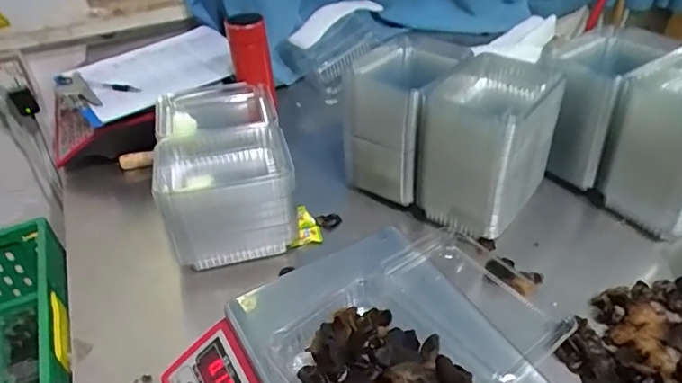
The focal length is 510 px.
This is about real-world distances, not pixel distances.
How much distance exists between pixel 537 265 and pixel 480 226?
0.556ft

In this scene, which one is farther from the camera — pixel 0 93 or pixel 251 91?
pixel 0 93

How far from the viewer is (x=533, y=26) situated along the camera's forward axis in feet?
3.799

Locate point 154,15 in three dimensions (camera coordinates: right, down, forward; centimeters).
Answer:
(-39.9, -37.6, 108.5)

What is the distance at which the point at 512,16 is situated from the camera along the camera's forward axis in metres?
1.307

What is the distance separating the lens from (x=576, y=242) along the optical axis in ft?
2.642

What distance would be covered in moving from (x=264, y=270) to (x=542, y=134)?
1.426 feet

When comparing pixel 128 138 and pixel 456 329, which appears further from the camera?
pixel 128 138

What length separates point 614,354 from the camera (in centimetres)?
58.3

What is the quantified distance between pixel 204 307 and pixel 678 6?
1.557 m

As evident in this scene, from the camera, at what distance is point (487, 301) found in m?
0.683

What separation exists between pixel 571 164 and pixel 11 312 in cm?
94.3

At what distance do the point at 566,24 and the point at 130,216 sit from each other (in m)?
1.366

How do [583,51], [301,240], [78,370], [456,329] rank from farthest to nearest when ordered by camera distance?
[583,51] > [301,240] > [78,370] > [456,329]

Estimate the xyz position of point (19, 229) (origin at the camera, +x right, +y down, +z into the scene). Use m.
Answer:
(-0.489, 0.058, 0.773)

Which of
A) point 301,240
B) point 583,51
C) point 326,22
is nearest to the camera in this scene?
point 301,240

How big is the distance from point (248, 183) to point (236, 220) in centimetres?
5.4

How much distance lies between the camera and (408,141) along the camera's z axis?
27.94 inches

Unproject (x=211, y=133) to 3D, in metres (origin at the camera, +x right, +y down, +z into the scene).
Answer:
(-0.184, -0.083, 0.724)

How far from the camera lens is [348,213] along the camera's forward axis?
0.787 m

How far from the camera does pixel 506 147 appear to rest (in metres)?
0.608

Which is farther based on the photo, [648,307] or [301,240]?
[301,240]

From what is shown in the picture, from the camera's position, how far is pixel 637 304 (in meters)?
0.616
